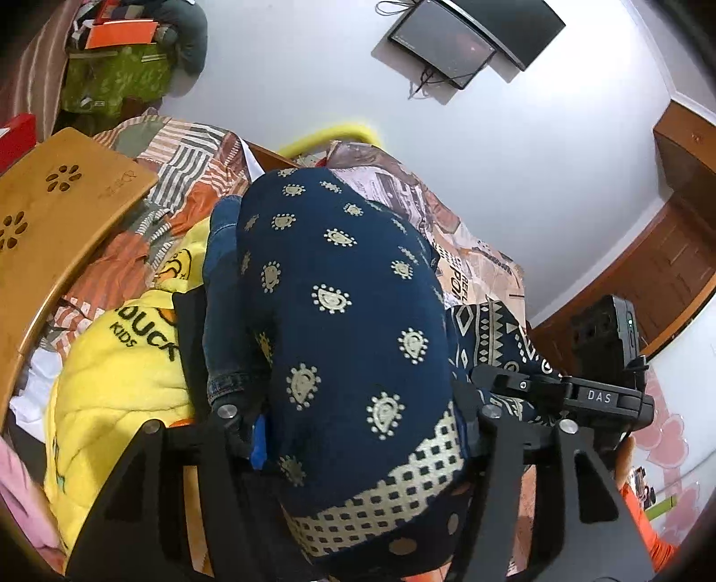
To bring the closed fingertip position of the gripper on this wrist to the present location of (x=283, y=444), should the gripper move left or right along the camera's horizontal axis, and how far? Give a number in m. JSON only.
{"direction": "left", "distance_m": 0.022}

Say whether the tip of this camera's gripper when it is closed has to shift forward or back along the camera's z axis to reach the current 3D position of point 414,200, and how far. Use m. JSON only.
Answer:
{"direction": "forward", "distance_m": 0.420}

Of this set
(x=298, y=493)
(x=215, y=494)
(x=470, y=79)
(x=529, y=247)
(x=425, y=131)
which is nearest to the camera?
(x=215, y=494)

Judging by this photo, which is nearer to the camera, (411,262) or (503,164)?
(411,262)

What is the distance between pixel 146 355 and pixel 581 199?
2.06 m

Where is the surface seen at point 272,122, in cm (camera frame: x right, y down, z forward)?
(-39.5, -77.0, 106.0)

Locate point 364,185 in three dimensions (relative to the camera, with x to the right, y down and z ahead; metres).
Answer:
(0.011, -0.173, 0.437)

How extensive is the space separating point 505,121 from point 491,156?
0.21 meters

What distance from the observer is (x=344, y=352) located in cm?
7.5

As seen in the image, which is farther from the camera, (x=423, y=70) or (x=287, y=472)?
(x=423, y=70)

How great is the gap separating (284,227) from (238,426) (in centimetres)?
7.2

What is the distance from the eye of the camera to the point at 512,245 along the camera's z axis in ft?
5.18

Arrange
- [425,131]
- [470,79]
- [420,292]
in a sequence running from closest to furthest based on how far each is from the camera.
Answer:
[420,292], [470,79], [425,131]

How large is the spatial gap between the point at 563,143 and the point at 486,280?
1182 millimetres

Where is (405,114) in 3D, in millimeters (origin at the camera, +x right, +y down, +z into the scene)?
(215, -790, 1055)

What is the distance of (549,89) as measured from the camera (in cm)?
83.9

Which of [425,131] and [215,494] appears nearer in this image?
[215,494]

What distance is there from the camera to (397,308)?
84 mm

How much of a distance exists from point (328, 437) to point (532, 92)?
1.55 m

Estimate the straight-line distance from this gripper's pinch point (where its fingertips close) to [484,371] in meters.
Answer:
0.09

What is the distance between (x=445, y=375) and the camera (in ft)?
0.26

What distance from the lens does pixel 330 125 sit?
109.2cm

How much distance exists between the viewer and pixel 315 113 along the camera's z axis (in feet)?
3.43

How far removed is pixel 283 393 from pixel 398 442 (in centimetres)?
3.6

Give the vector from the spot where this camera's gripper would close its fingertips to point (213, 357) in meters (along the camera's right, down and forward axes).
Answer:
(-0.078, 0.002, 0.000)

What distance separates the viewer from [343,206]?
0.350 feet

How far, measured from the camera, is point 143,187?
31.6 cm
